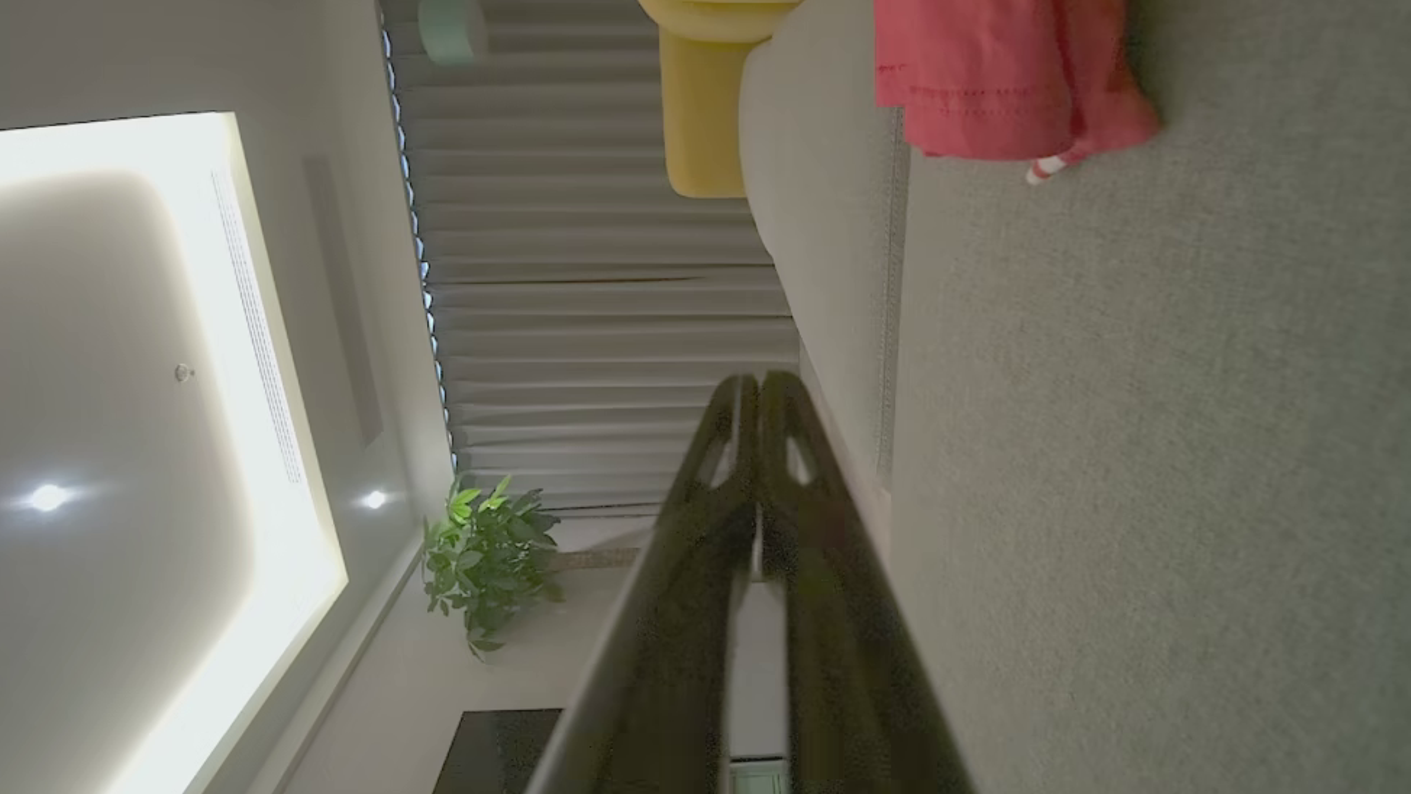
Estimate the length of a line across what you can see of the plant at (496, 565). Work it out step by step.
True size ≈ 65.7 cm
Edge pixels: (449, 504), (528, 606)
Apparent size = √((528 − 449)² + (606 − 504)²) = 129 px
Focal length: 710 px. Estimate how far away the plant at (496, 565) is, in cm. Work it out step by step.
Distance = focal length × true size / apparent size = 710 × 65.7 / 129 = 361.6 cm
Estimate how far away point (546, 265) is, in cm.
396.7
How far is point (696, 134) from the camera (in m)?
2.906
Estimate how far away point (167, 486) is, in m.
2.630
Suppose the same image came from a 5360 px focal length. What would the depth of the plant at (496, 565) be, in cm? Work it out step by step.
Distance = focal length × true size / apparent size = 5360 × 65.7 / 129 = 2729.9 cm
